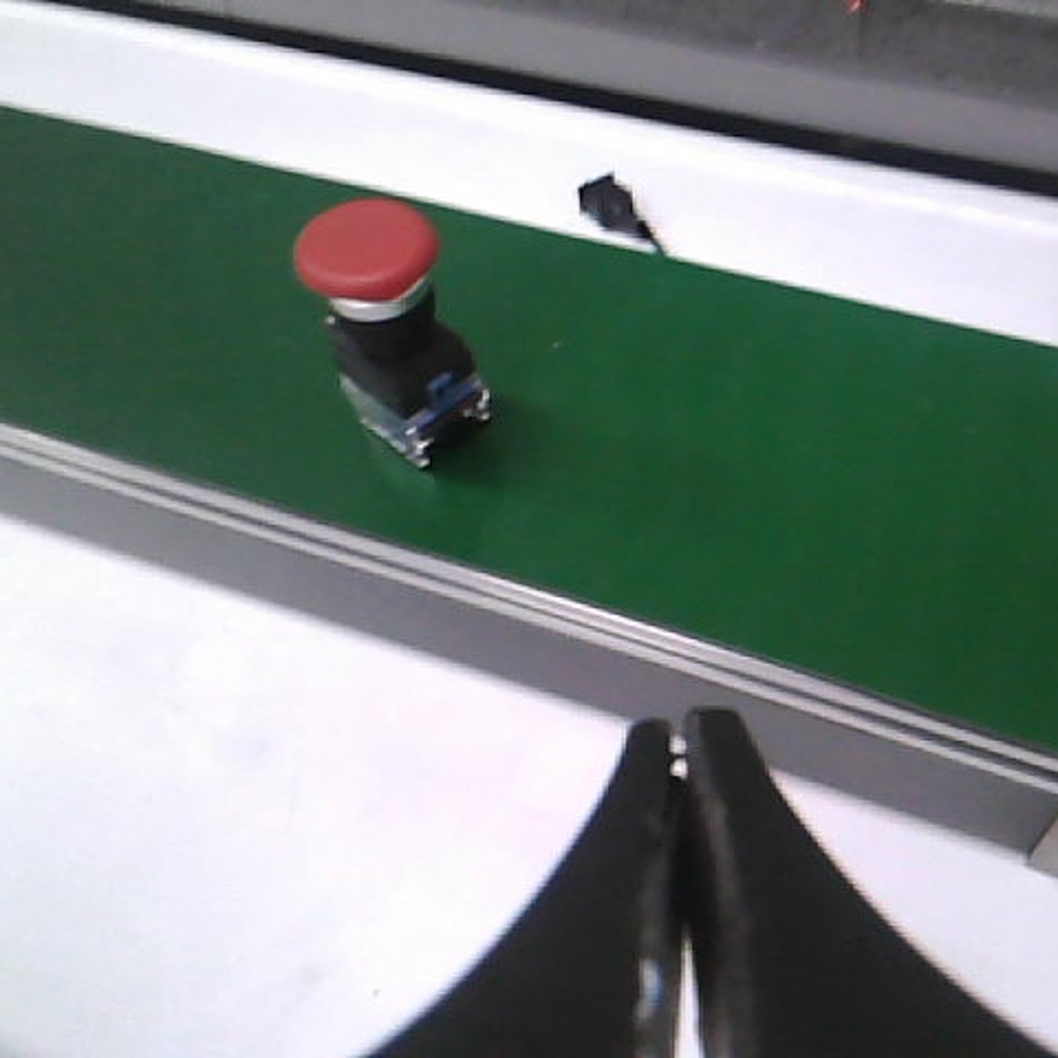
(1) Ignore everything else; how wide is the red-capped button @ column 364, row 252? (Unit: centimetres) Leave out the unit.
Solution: 3.4
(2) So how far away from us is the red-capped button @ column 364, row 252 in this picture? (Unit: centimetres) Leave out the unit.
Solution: 26.8
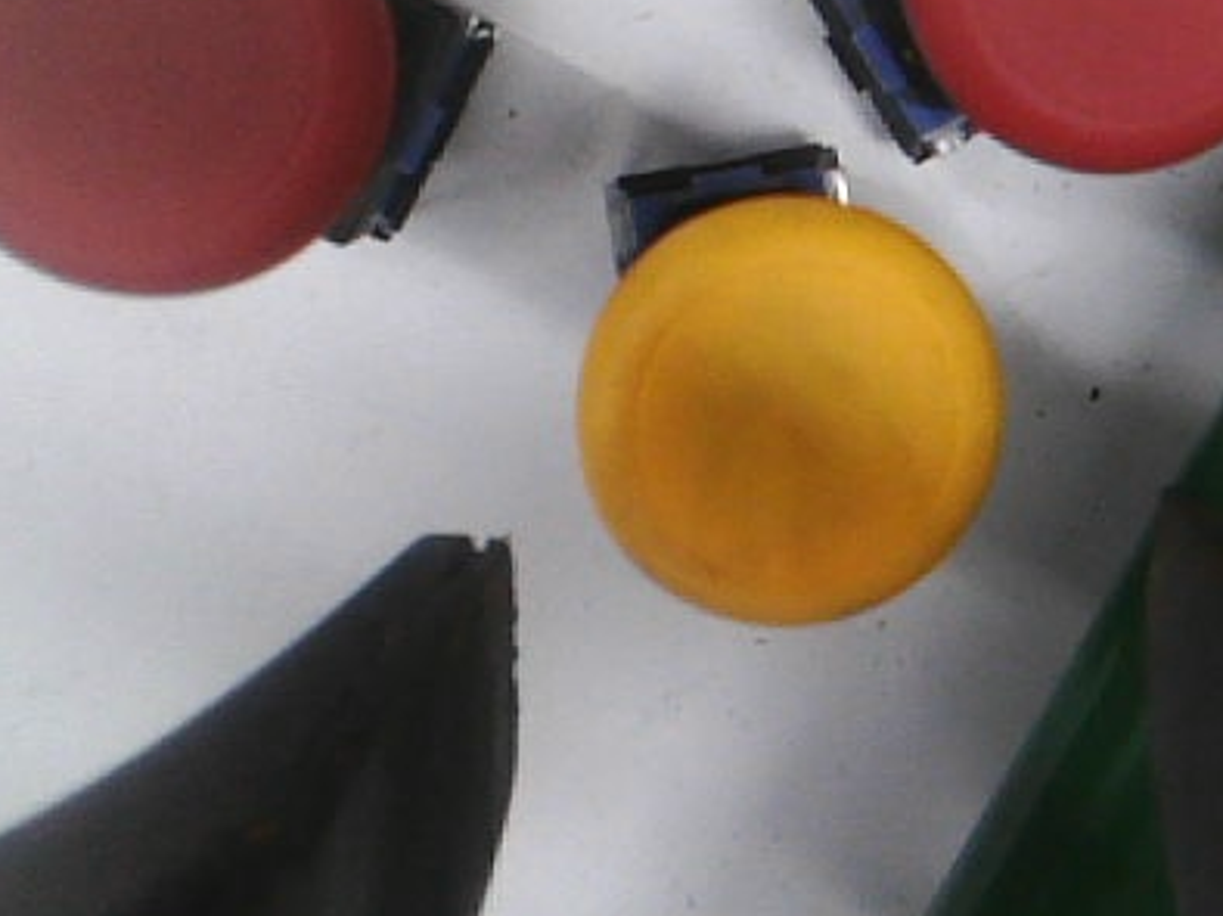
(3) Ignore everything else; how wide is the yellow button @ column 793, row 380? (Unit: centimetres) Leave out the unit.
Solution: 3.8
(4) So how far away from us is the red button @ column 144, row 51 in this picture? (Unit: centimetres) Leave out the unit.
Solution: 12.3
